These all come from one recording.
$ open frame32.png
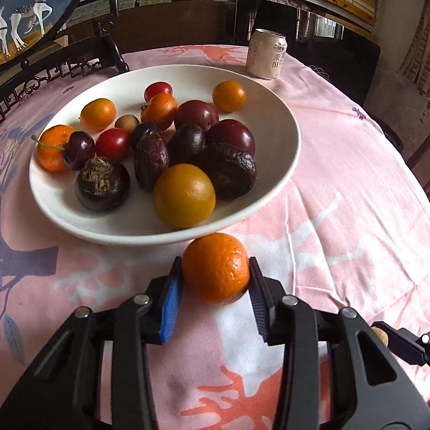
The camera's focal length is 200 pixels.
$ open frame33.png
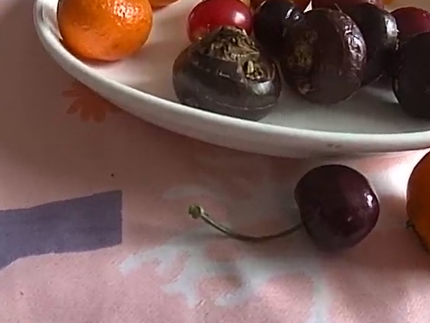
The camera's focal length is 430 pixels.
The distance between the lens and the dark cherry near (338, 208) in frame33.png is 0.130m.
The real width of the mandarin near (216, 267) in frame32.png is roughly 0.034m.
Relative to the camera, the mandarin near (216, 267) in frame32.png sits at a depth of 0.093m.
